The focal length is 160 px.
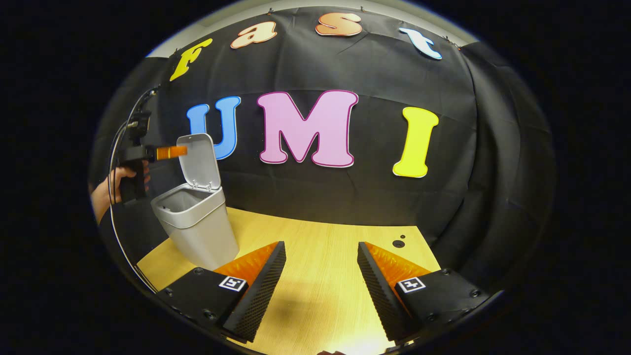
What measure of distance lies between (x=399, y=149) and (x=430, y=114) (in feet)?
0.681

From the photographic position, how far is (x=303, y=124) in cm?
49.8

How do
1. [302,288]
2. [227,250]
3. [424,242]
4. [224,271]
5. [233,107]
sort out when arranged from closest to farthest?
[224,271] → [302,288] → [227,250] → [233,107] → [424,242]

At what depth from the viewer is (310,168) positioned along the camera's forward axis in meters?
0.575

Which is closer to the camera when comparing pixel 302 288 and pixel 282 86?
pixel 302 288

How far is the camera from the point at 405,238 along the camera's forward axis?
583mm

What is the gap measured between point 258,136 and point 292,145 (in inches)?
5.63

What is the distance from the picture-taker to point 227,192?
2.292ft

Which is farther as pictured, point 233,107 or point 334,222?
point 334,222

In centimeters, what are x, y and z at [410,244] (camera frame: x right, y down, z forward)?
(39.2, 30.0, 54.4)

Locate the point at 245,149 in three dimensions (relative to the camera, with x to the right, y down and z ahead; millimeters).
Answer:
(-293, -154, 571)

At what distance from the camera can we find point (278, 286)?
370mm

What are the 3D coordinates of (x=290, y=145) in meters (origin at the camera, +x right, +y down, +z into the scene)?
(-0.103, -0.151, 0.541)

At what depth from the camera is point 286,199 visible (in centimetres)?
66.7

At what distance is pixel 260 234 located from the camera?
2.002 feet

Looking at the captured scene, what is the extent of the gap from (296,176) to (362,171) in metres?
0.246

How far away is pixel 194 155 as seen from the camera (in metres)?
0.376

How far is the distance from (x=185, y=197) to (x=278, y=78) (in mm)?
587

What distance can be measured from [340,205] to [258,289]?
589mm

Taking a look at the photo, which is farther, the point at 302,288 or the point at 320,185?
the point at 320,185

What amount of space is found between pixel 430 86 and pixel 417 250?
29.27 inches

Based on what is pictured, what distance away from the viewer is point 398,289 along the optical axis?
61 millimetres

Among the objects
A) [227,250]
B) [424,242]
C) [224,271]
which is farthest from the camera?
[424,242]
